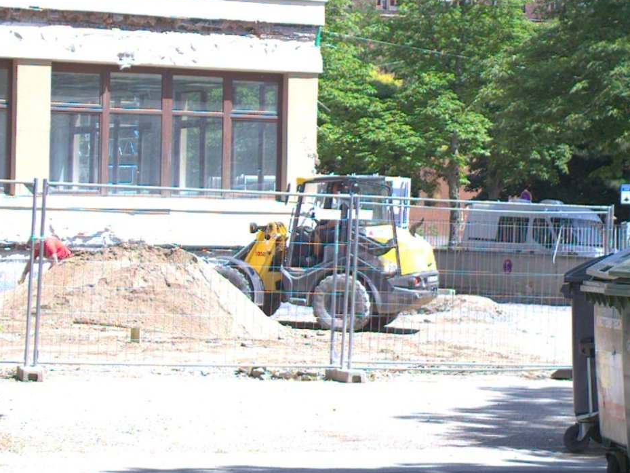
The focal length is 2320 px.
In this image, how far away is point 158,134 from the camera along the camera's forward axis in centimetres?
4538

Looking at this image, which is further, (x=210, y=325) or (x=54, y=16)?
(x=54, y=16)

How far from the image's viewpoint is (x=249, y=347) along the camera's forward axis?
1186 inches

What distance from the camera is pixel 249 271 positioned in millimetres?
37146

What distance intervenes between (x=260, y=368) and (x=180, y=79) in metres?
22.6

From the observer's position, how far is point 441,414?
2031 centimetres

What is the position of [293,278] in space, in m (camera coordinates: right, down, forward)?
(-0.36, 0.68, 37.59)

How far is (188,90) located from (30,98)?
3309 millimetres

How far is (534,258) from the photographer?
56.1 metres

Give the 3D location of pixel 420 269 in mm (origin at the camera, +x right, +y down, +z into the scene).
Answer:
(1643, 511, 36453)

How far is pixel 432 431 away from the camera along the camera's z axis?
18.4 meters

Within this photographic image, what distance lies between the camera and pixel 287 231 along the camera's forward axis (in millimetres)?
37623

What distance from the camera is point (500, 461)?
627 inches

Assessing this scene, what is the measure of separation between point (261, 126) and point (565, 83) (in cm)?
1220

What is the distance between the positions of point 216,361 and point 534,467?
39.2 ft

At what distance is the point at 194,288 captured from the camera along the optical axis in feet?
113

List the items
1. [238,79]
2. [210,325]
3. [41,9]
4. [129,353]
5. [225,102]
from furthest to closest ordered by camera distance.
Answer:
[225,102]
[238,79]
[41,9]
[210,325]
[129,353]

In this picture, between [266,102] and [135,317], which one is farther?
[266,102]

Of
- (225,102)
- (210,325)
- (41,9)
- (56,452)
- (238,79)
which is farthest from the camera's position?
(225,102)

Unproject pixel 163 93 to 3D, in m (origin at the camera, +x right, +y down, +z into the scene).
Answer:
(-2.96, -2.77, 45.24)

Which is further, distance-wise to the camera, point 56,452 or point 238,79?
point 238,79

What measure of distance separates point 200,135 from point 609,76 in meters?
10.5

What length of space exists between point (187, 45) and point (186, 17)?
1.89 ft
